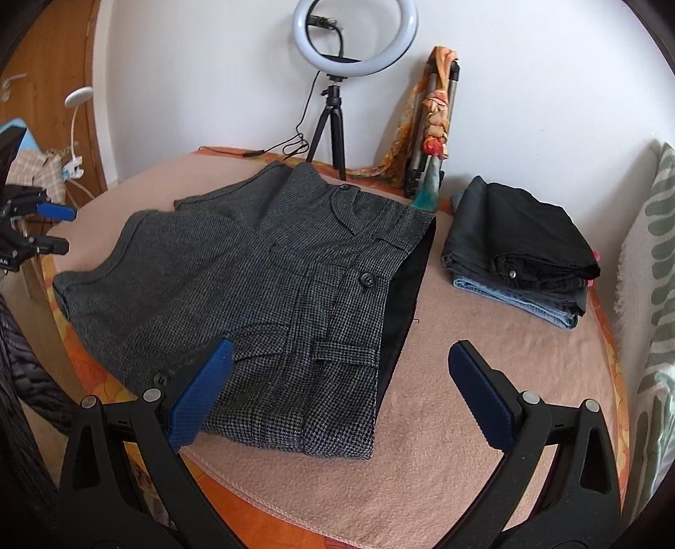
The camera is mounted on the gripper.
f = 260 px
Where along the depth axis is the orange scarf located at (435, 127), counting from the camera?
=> 38.3 cm
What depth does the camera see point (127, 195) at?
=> 44.4 cm
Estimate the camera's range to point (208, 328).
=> 21.3 cm
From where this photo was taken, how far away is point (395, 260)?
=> 31.3 cm
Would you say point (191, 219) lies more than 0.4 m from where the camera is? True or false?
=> False
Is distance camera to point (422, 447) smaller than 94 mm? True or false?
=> False
